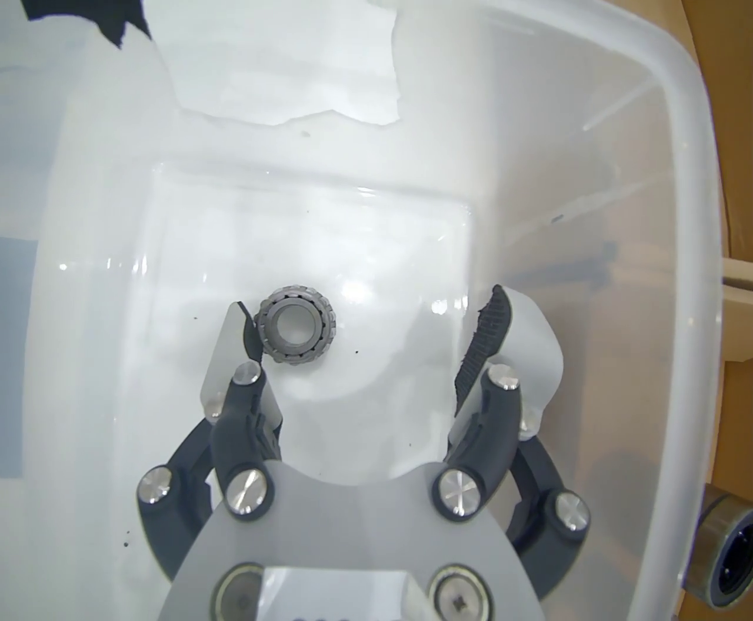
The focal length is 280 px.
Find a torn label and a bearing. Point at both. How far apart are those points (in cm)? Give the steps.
Torn label: pixel (283, 64), depth: about 14.5 cm
Bearing: pixel (297, 325), depth: about 13.2 cm
Offset in the image plane: about 13.8 cm
Depth offset = 14.5 - 13.2 = 1.3 cm
Straight-line distance = sqrt(offset in the image plane^2 + depth offset^2) = sqrt(13.8^2 + 1.3^2) = 13.9 cm
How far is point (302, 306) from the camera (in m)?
0.130
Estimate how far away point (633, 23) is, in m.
0.172
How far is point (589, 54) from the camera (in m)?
0.167
